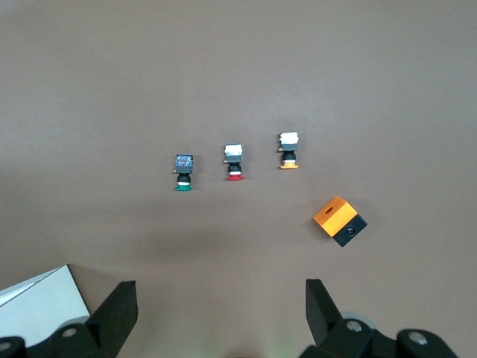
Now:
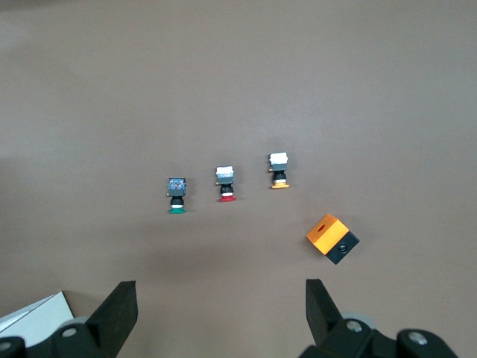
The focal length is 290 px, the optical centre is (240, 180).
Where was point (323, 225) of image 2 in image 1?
[331, 207]
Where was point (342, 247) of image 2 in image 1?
[349, 230]
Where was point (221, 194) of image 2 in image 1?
[229, 172]
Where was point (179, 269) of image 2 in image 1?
[184, 247]
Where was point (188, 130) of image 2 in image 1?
[197, 105]
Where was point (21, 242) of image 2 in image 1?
[26, 215]
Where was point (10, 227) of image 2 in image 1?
[14, 199]
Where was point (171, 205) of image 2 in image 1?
[178, 182]
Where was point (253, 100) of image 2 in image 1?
[265, 76]
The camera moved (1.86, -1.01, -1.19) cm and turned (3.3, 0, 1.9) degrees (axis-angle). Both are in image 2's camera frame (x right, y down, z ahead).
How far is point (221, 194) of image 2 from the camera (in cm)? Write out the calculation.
Match in image 1: (229, 172)
Lens distortion: small
Without the rotation = (229, 172) rotated by (-3.3, 0, -1.9) degrees = (229, 189)
Shift in x = 229 - 221 = 8 px, too small to triangulate
Estimated depth ≈ 63.8 cm
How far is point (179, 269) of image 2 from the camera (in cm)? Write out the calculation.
Match in image 1: (184, 247)
Lens distortion: small
Without the rotation = (184, 247) rotated by (-3.3, 0, -1.9) degrees = (186, 267)
Shift in x = 186 - 179 = 7 px, too small to triangulate
Estimated depth ≈ 67.4 cm
